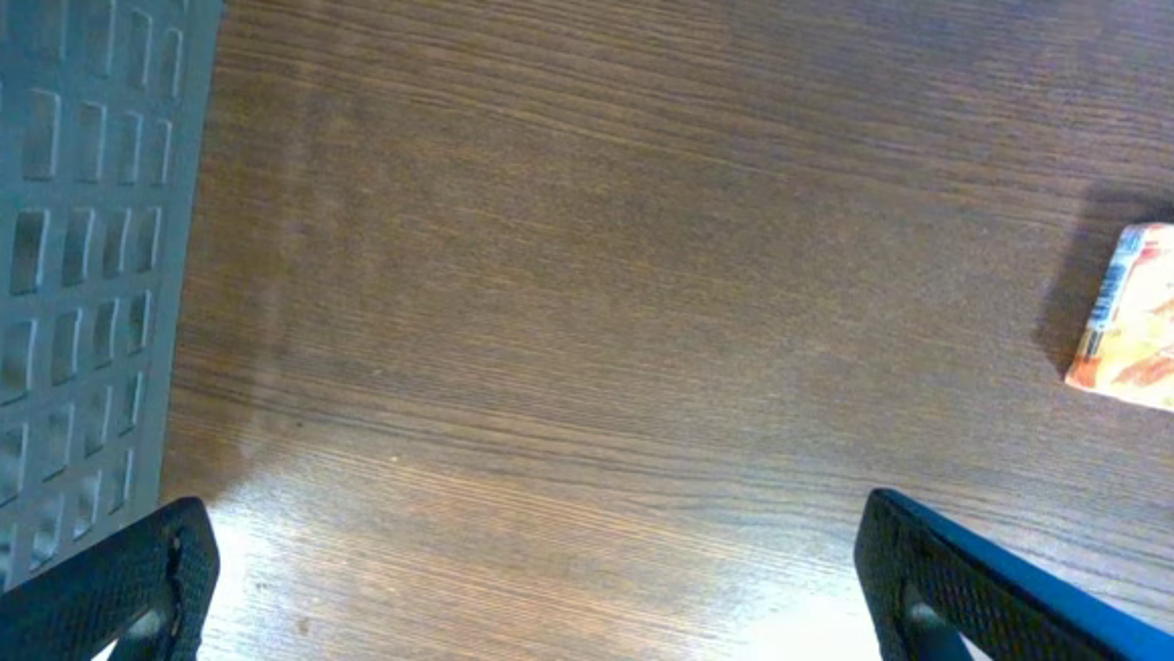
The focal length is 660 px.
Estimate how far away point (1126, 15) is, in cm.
28.7
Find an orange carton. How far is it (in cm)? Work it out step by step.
Location: (1130, 360)
Edges: (1125, 229), (1125, 401)
Apparent size = 401 − 229 = 172 px
Physical size ≈ 7.6 cm
Distance = focal length × physical size / apparent size = 660 × 7.6 / 172 = 29.2 cm
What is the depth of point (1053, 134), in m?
0.294
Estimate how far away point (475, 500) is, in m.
0.333
